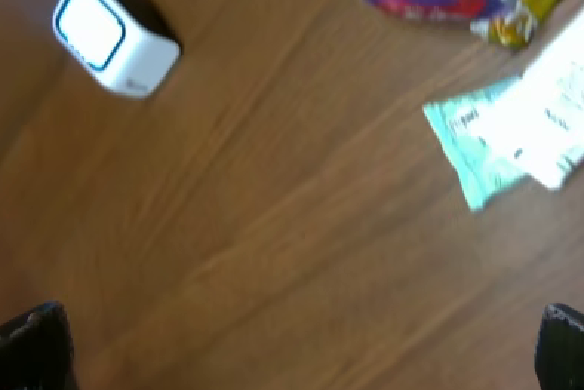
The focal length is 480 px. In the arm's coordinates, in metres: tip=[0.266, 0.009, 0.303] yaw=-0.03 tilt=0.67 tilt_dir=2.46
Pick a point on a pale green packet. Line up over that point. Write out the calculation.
Pale green packet: pixel (488, 174)
Where the gripper would land: (526, 185)
Error right in the image ≈ -0.026 m
Error up in the image ≈ 0.007 m
Image right, in the arm's axes = (cos(yaw), sin(yaw)) = (cos(-0.03), sin(-0.03)) = (1.000, -0.030)
Image up, in the arm's axes = (-sin(yaw), cos(yaw)) = (0.030, 1.000)
Move = error right × image right + error up × image up = -0.026 × (1.000, -0.030) + 0.007 × (0.030, 1.000) = (-0.026, 0.008) m
New position = tip + move = (0.266, 0.009) + (-0.026, 0.008) = (0.240, 0.017) m
Distance to move = √((-0.026)² + 0.008²) = 0.027 m
Lined up before moving (within 0.02 m)? 0.027 ≥ 0.02, so no
